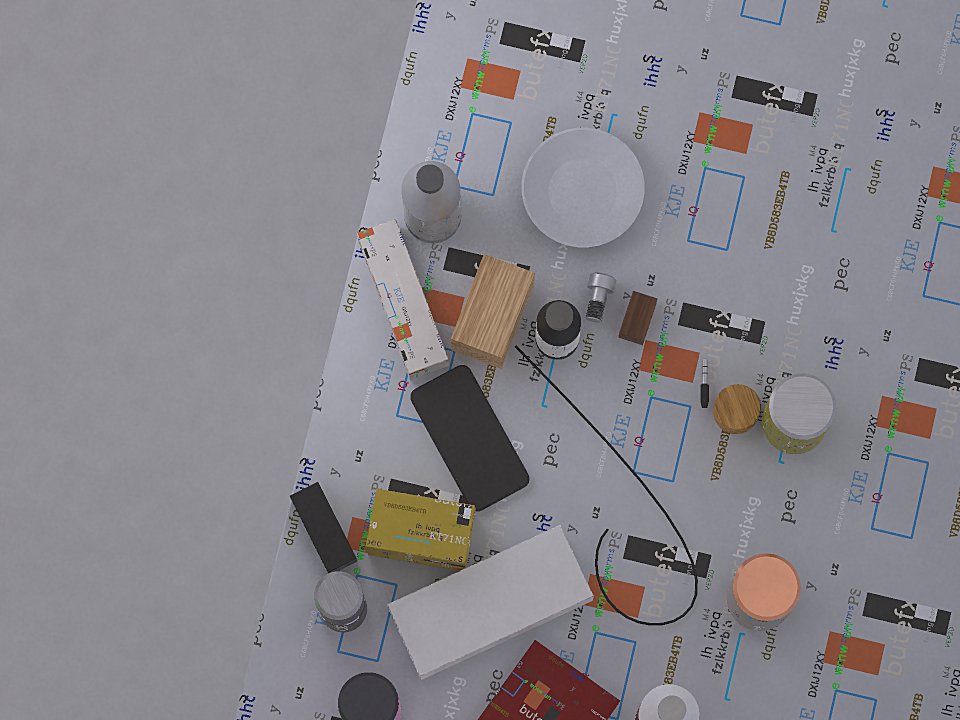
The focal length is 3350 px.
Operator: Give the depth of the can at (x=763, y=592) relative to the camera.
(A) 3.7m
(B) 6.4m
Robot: (A) 3.7m
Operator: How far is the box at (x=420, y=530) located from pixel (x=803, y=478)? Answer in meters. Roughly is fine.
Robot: 0.4m
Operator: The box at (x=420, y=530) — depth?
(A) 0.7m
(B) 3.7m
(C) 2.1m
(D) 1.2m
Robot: (B) 3.7m
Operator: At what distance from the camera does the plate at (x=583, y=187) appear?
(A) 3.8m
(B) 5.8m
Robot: (A) 3.8m
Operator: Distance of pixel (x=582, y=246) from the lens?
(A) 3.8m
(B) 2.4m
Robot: (A) 3.8m
